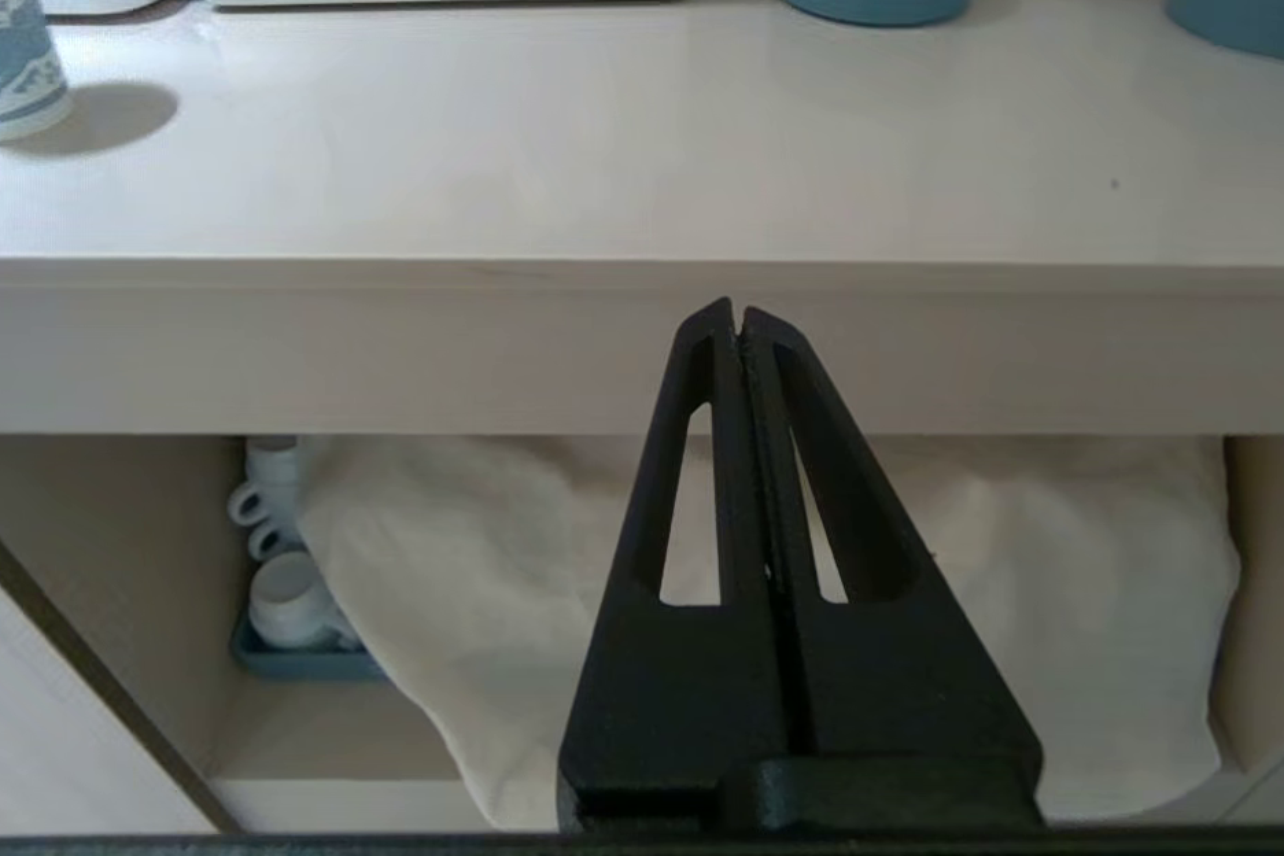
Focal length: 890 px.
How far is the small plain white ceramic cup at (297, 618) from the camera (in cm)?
71.2
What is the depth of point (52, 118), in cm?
40.5
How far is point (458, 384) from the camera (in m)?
0.378
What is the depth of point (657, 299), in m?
0.346
